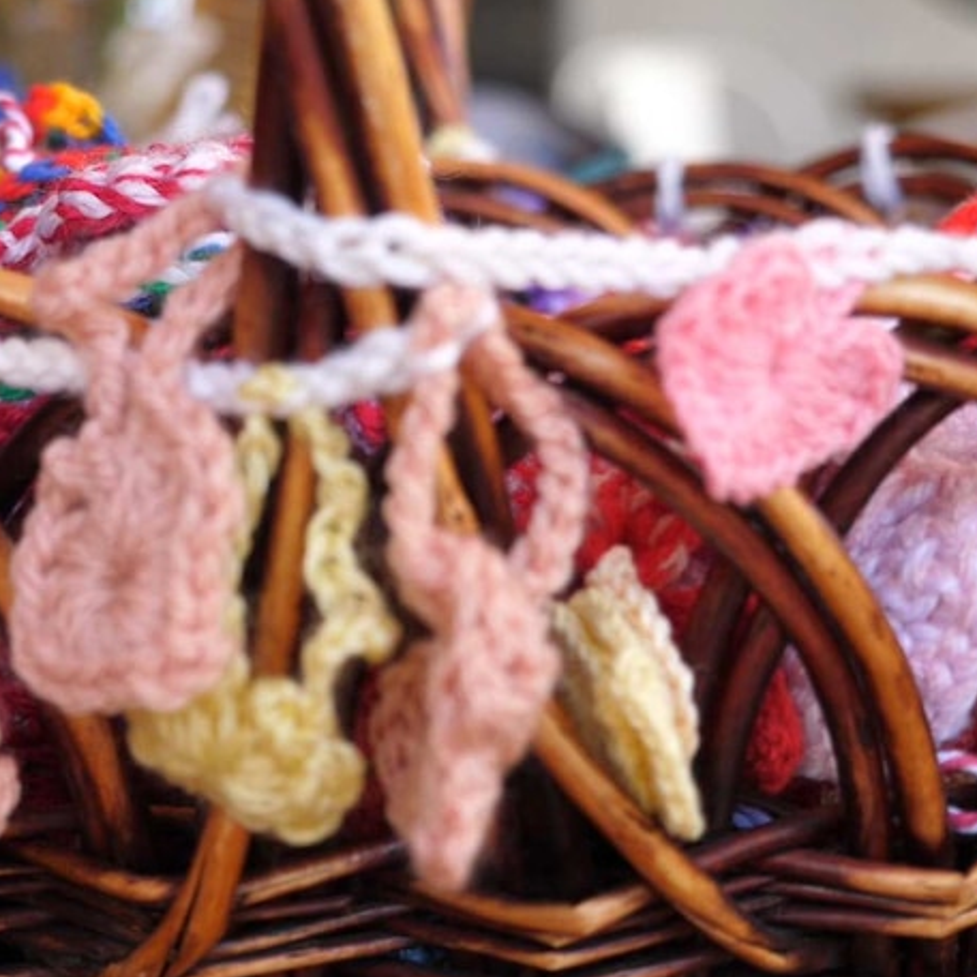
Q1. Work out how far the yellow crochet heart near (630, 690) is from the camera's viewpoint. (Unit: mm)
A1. Approx. 458 mm.

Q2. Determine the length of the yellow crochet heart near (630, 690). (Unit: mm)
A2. Approx. 50 mm.

